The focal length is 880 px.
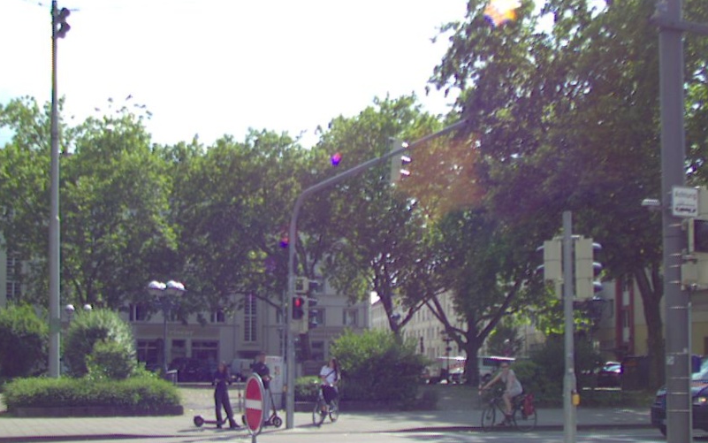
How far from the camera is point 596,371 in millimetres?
31040

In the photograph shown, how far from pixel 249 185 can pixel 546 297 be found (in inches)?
744

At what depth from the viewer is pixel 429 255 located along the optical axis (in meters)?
54.2

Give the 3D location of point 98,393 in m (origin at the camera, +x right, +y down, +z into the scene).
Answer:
(-6.97, 4.55, 23.16)

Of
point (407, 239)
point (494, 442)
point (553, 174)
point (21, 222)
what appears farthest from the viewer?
point (21, 222)

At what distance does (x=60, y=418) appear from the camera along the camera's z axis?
22.2 m

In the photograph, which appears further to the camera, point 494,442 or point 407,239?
point 407,239

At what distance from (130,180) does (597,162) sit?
85.3 ft

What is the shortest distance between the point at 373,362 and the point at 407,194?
28.6m

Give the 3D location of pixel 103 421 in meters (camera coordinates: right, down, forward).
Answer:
(-6.71, 5.19, 22.78)

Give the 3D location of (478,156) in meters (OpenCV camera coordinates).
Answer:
(6.52, -3.34, 49.85)

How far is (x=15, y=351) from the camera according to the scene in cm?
3749

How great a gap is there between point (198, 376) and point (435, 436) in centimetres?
5270

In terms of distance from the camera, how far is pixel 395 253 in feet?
176

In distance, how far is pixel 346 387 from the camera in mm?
26807

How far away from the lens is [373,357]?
27296 millimetres

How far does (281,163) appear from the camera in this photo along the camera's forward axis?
57356 mm

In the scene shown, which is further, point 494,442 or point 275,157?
point 275,157

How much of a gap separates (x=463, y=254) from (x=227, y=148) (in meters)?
16.6

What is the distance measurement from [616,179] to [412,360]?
11.6 metres

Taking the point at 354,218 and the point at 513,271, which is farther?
the point at 354,218

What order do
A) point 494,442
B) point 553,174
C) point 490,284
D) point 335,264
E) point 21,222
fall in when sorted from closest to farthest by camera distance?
1. point 494,442
2. point 553,174
3. point 490,284
4. point 21,222
5. point 335,264

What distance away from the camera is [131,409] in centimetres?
2319
